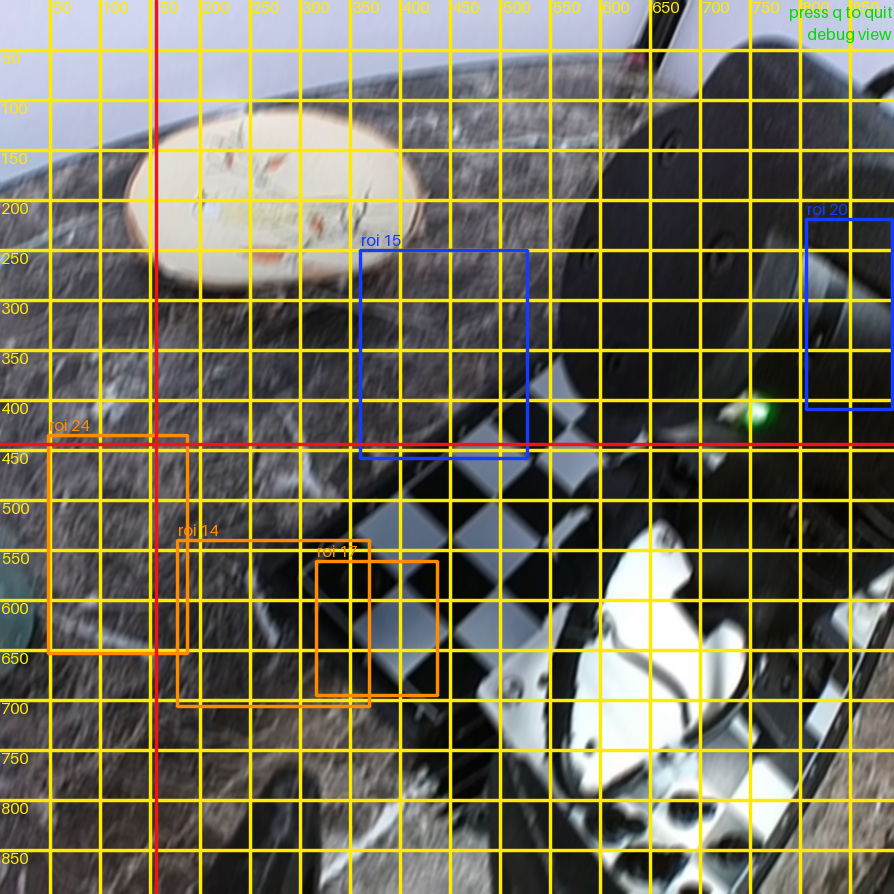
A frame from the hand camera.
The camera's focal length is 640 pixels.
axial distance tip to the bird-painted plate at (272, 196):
0.38 metres.
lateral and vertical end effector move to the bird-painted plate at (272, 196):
0.08 metres to the left, 0.08 metres up.
